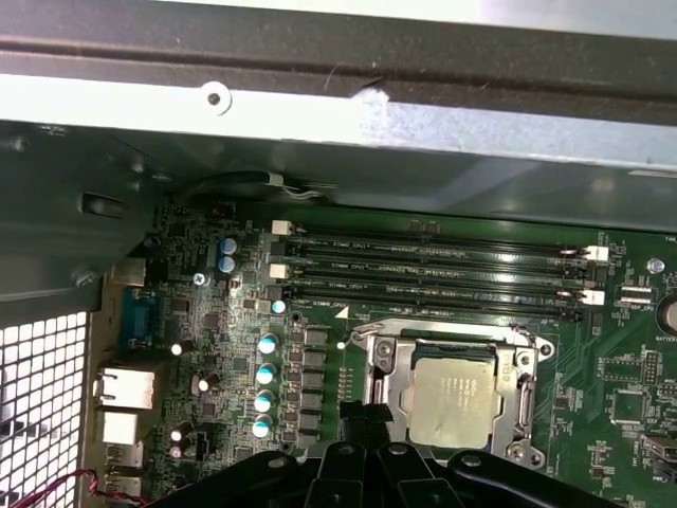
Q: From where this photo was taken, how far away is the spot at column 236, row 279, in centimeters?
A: Roughly 21.0 centimeters from the viewpoint.
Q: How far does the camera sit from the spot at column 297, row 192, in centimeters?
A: Depth: 18.4 centimeters.
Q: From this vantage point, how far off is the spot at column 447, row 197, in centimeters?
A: That's 16.5 centimeters.
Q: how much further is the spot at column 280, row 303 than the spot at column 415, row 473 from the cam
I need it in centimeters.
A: 10.0 centimeters.
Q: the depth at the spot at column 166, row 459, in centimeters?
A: 20.6 centimeters.
